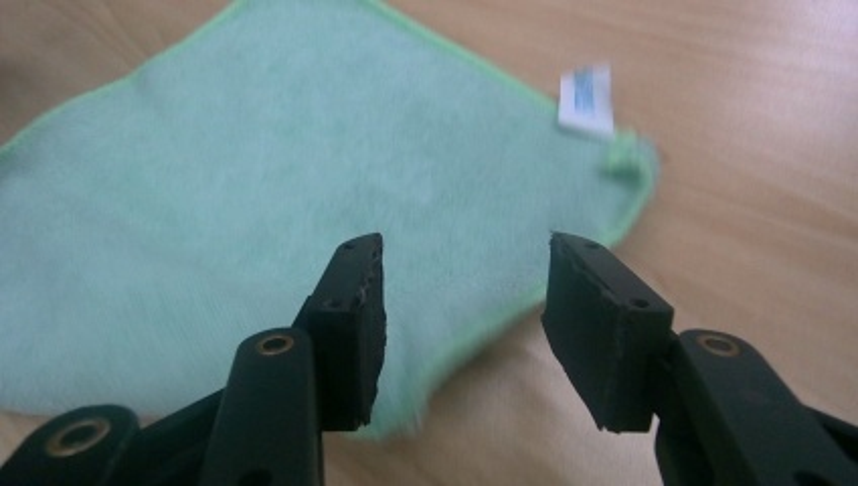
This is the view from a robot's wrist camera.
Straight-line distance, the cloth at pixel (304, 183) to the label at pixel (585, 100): 13.0 cm.
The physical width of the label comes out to 2.2 cm.
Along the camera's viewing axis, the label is 19.5 cm out.
